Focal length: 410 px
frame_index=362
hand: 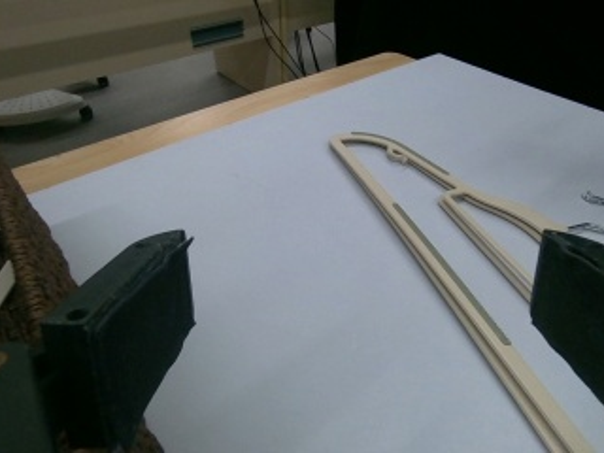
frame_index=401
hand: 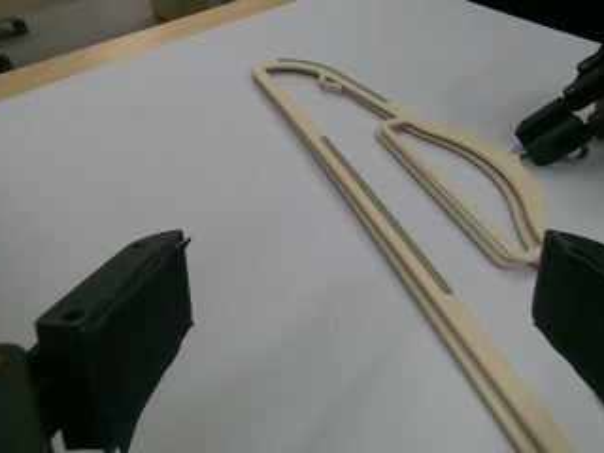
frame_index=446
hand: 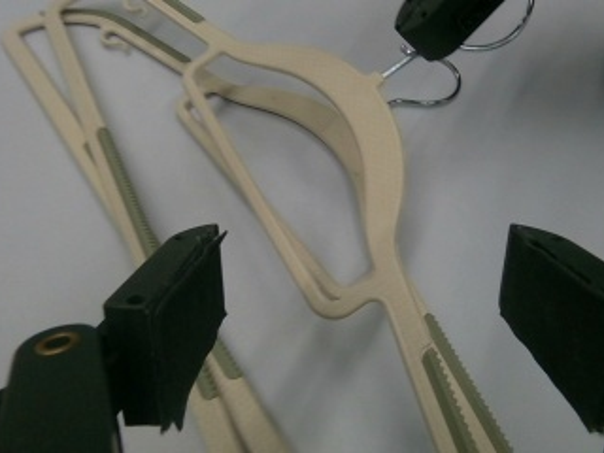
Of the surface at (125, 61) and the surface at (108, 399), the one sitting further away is the surface at (125, 61).
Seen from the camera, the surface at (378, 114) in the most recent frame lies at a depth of 16.6 cm.
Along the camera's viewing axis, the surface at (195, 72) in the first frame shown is 212.4 cm out.
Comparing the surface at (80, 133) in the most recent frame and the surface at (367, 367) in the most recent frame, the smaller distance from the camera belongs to the surface at (367, 367) in the most recent frame.
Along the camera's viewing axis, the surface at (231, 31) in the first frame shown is 151.9 cm out.
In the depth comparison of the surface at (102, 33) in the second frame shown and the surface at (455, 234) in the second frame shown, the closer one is the surface at (455, 234) in the second frame shown.
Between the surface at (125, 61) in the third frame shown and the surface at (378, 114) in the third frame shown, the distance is 18.0 cm.
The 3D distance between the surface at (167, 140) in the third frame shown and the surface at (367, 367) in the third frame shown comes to 15.7 cm.
